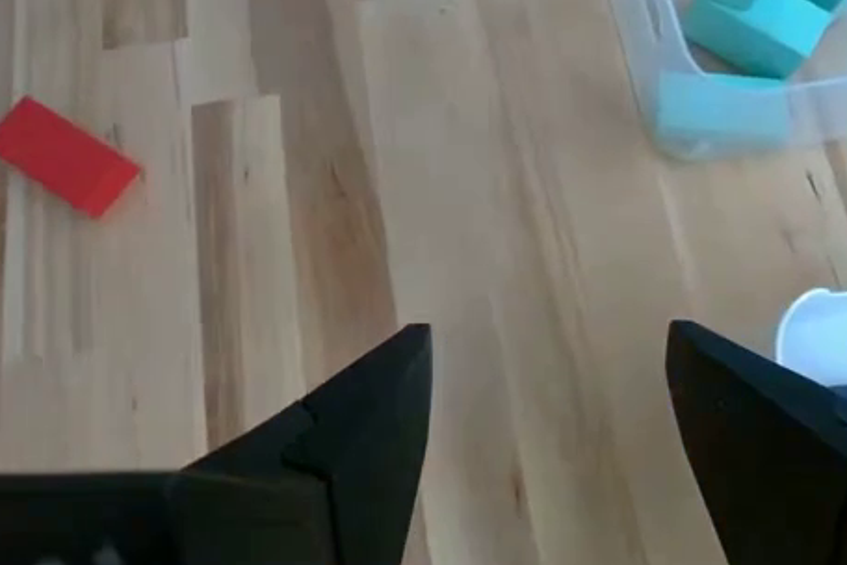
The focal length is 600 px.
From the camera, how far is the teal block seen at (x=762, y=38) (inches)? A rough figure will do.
Around 11 in
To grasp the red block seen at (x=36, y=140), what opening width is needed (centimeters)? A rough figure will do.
Around 3 cm
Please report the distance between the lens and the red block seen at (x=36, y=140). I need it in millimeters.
Around 281 mm
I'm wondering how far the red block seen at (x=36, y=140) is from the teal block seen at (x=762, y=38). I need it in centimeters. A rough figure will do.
Around 35 cm
